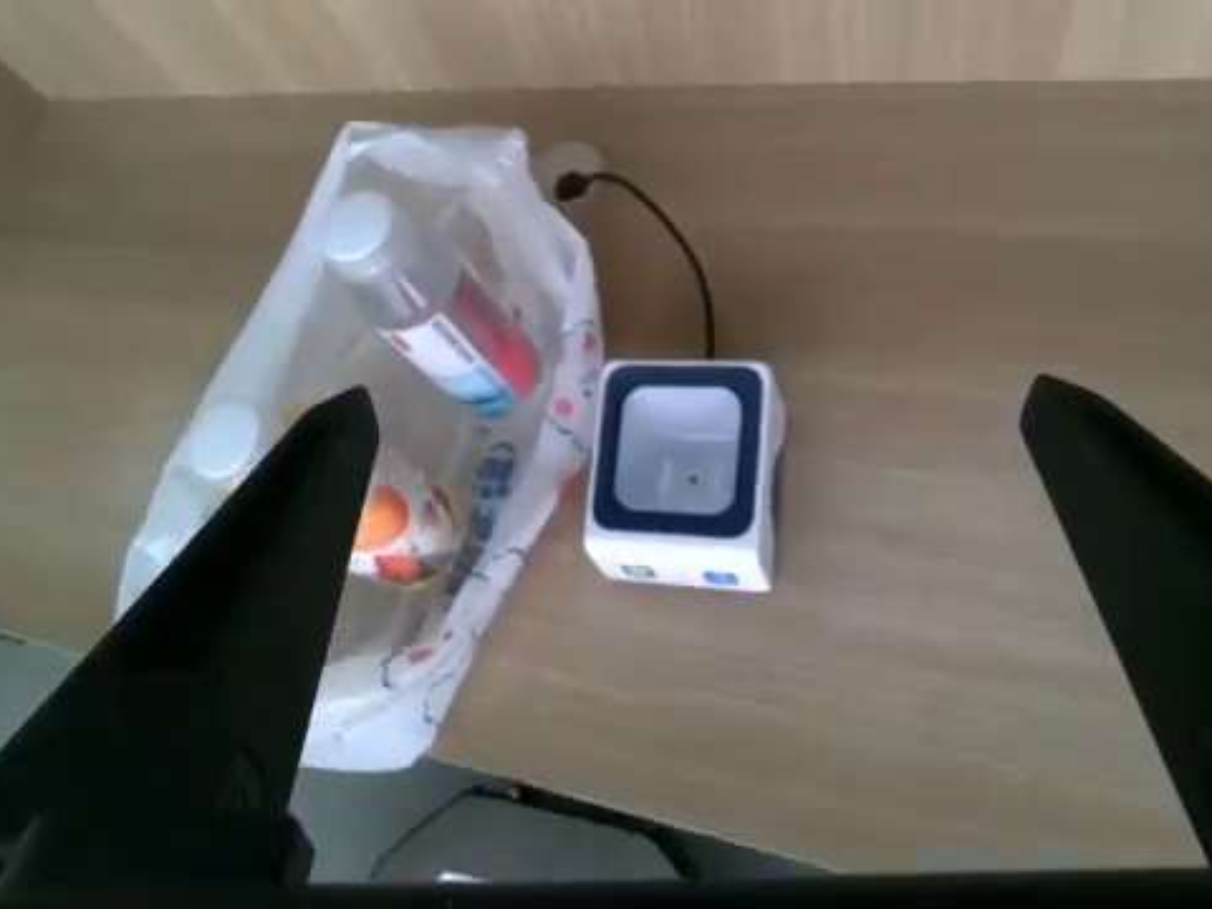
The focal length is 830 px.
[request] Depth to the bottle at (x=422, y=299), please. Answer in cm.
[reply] Somewhere near 39.2 centimetres.
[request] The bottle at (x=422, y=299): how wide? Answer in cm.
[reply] Maybe 5.3 centimetres.
